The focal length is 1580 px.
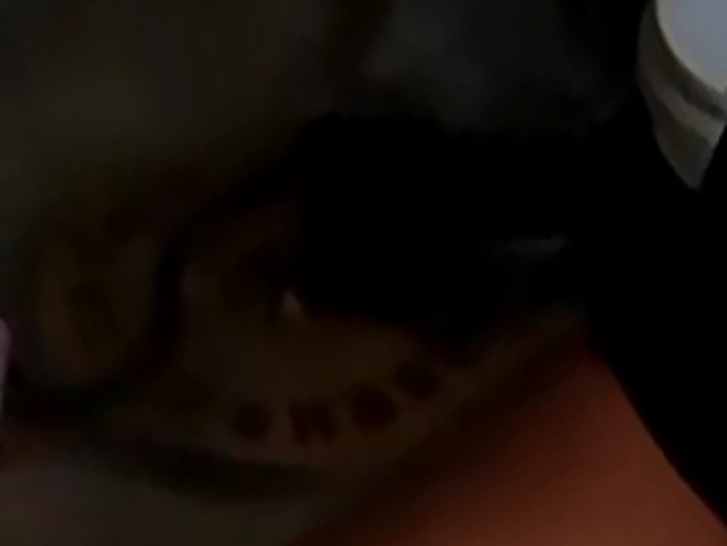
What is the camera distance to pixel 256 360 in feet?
4.93

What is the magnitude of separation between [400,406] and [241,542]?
0.20m

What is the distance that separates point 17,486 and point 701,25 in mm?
743

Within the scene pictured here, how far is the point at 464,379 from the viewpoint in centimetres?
146.1

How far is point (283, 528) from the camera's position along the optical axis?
148.3 cm

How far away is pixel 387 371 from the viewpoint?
59.11 inches

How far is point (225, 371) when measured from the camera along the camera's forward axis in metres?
1.49

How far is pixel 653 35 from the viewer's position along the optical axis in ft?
4.14

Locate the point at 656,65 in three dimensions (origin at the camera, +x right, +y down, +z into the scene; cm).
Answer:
(23.7, -16.8, 128.6)

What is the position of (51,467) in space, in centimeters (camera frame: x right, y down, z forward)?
(-29.3, 18.3, 149.2)

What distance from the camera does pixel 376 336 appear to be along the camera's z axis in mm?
1535

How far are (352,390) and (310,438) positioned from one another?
0.218 ft

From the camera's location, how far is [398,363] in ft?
4.94

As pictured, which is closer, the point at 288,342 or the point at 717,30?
the point at 717,30

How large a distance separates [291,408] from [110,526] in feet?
0.65

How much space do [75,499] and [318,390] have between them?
24.7cm

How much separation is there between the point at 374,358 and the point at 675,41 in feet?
1.41

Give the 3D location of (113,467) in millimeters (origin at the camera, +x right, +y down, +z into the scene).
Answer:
(-235, 182, 1484)

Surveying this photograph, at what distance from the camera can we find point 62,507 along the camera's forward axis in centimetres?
146.7
